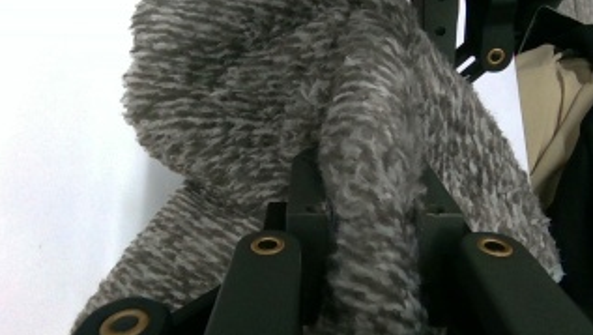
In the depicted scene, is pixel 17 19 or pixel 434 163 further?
pixel 17 19

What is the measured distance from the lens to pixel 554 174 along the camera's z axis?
27.9cm

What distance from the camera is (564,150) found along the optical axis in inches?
11.05

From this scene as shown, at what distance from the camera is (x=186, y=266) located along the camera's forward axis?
0.313 ft

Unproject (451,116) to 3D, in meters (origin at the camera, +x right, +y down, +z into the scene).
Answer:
(0.036, -0.012, 0.091)

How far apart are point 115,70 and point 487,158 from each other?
0.172 m

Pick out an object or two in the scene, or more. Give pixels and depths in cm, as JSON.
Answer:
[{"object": "cloth", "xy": [232, 98], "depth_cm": 10.1}]

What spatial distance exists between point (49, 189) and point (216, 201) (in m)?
0.117

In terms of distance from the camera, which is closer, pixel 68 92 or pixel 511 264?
pixel 511 264

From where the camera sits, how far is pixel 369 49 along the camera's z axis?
8.6 cm

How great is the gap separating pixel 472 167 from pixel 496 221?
14 millimetres

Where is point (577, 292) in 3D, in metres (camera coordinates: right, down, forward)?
(0.174, 0.078, 0.242)

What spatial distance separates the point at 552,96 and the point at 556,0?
17.9 cm

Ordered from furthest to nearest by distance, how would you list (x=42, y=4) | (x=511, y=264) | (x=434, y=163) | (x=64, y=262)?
1. (x=42, y=4)
2. (x=64, y=262)
3. (x=434, y=163)
4. (x=511, y=264)

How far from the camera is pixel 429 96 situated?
9.0 cm

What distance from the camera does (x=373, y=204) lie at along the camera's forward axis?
0.074 metres

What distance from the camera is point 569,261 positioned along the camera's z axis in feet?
0.806

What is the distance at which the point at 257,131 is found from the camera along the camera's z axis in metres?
0.102
